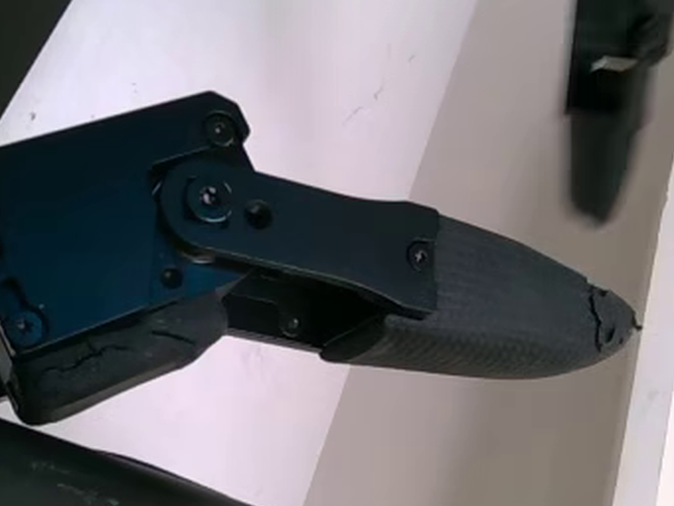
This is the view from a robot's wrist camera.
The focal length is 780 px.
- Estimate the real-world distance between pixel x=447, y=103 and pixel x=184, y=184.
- approx. 95 cm
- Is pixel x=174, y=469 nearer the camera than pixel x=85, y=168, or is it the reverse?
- pixel x=85, y=168
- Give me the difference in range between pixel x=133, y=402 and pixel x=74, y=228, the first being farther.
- approx. 31 cm
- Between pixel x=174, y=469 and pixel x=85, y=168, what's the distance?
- approx. 40 cm
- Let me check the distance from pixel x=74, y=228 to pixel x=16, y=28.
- approx. 17 cm
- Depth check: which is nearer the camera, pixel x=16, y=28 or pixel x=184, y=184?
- pixel x=184, y=184
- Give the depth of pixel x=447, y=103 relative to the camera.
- approx. 101 cm
